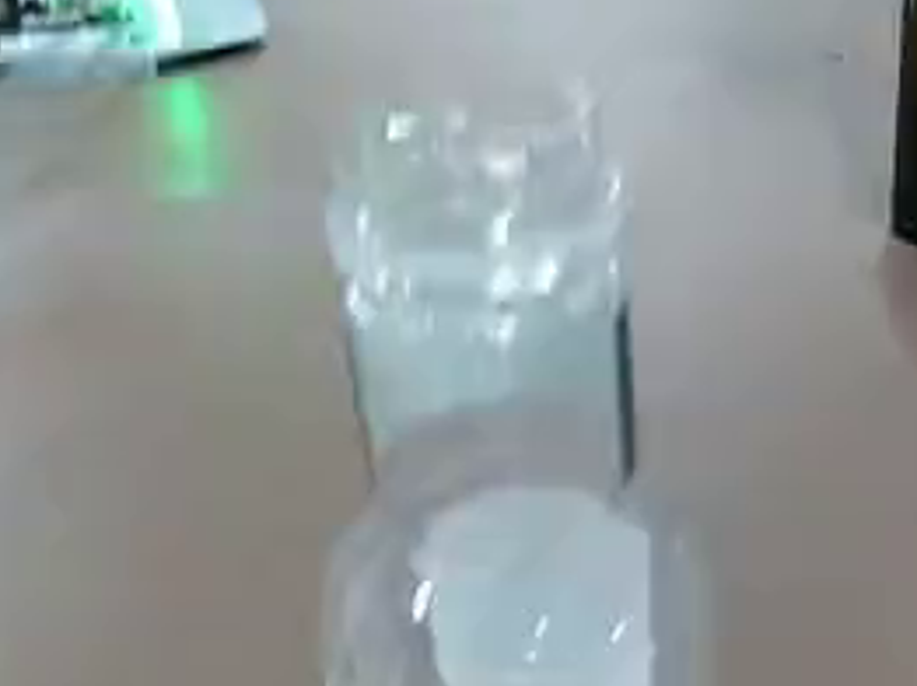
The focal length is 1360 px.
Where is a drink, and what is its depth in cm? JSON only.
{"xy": [512, 610], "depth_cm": 19.5}
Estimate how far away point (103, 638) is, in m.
0.426
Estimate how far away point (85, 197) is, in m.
0.821
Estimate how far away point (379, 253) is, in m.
0.183
